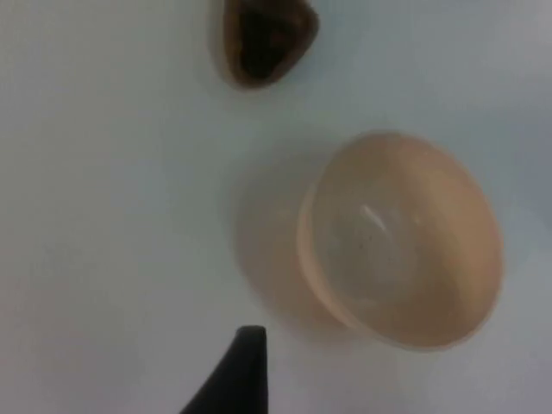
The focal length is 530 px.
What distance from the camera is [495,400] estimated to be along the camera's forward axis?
41.1cm

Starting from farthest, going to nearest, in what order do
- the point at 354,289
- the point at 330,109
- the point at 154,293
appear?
the point at 330,109 > the point at 354,289 > the point at 154,293

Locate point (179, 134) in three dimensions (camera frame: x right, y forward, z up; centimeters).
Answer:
(-7.1, 37.6, 5.8)

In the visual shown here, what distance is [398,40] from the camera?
496 millimetres

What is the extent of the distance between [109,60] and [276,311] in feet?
0.69

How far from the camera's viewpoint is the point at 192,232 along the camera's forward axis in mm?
356

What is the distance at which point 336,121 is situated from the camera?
17.19 inches

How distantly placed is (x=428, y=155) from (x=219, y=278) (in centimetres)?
16.7

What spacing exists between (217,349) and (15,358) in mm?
115

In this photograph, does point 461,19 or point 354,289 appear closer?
point 354,289

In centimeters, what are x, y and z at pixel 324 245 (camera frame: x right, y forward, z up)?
(3.4, 39.3, -2.2)

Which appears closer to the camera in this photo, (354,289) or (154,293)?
(154,293)

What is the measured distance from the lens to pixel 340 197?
40.3 cm

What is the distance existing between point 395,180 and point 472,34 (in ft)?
0.79

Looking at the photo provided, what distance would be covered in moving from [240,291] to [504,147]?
0.30m

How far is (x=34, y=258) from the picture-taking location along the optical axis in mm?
313

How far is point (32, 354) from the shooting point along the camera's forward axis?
29.7cm

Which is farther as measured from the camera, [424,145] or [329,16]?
[329,16]

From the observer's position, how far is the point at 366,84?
18.22 inches

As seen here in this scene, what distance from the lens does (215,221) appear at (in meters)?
0.36

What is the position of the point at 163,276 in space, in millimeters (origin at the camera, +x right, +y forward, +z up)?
(-74, 339, -38)

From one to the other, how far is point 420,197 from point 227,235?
14.8cm

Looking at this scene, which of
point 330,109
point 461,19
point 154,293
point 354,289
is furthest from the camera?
point 461,19
